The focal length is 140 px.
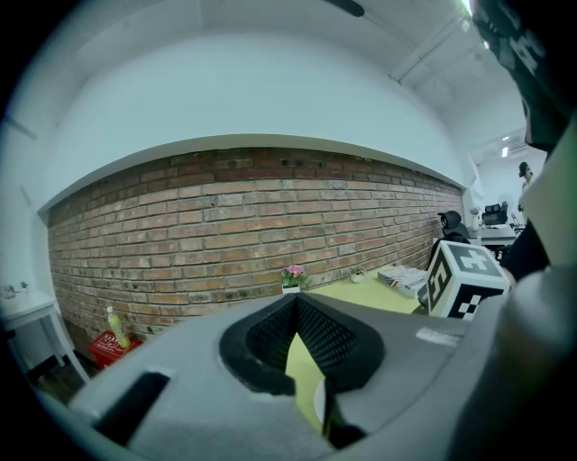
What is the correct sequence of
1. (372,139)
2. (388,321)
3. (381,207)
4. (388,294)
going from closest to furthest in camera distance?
(388,321), (388,294), (372,139), (381,207)

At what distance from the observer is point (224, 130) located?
0.420 metres

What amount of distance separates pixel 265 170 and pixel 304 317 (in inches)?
24.48

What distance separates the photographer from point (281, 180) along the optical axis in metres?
0.614

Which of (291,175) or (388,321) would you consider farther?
(291,175)

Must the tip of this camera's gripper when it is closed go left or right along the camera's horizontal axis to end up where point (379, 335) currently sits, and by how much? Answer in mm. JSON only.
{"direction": "right", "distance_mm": 33}

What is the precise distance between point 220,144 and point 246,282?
0.594 meters

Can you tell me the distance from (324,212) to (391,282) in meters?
0.443

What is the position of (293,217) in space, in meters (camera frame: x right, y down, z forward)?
(0.013, -0.052, 0.616)

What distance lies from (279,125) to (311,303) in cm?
61.2

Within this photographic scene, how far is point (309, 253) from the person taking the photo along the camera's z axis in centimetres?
62.1

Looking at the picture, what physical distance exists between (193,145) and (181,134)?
2.57 inches

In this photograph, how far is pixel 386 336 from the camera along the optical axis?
0.146 ft

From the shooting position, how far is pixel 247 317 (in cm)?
7.1

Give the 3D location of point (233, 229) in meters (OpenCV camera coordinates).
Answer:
(-0.239, 0.001, 0.550)

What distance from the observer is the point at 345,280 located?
2.133ft

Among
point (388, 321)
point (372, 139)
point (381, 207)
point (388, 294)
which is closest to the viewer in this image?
point (388, 321)

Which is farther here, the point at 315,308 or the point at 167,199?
the point at 167,199

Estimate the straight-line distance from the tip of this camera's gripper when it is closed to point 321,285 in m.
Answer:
0.578

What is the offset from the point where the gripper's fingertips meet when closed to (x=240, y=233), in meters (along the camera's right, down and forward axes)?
(-0.221, -0.033, 0.446)

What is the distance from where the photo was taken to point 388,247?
748 mm

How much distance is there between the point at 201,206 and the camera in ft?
1.715

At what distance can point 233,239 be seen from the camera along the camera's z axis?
0.547 meters

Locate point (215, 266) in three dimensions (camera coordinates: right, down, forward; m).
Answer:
(-0.317, 0.161, 0.518)

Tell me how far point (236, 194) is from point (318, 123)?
487mm

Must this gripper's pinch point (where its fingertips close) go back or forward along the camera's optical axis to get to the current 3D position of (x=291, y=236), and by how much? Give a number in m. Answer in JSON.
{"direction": "forward", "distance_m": 0.497}

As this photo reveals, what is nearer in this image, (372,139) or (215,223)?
(215,223)
